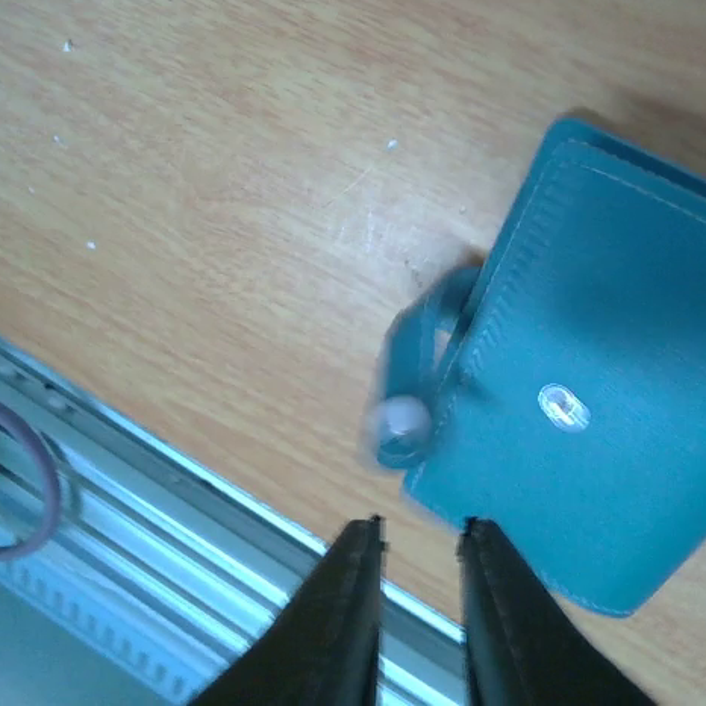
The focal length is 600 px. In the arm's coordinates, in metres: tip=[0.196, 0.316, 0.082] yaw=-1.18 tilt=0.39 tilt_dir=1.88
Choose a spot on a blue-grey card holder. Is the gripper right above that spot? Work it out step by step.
Blue-grey card holder: pixel (653, 331)
Where the gripper would land: (506, 400)
Offset right in the picture ≈ 0.029 m
Offset up in the picture ≈ 0.023 m
Picture right, in the arm's axes = (cos(yaw), sin(yaw)) = (cos(-1.18), sin(-1.18)) = (0.381, -0.925)
Picture up, in the arm's axes = (-sin(yaw), cos(yaw)) = (0.925, 0.381)
Move = offset right · picture right + offset up · picture up = 0.029 · (0.381, -0.925) + 0.023 · (0.925, 0.381) = (0.032, -0.018) m
New position = tip + move = (0.196, 0.316) + (0.032, -0.018) = (0.228, 0.298) m
Distance to move = √(0.032² + (-0.018)²) = 0.037 m
Lined up (within 0.02 m)? 0.037 ≥ 0.02, so no
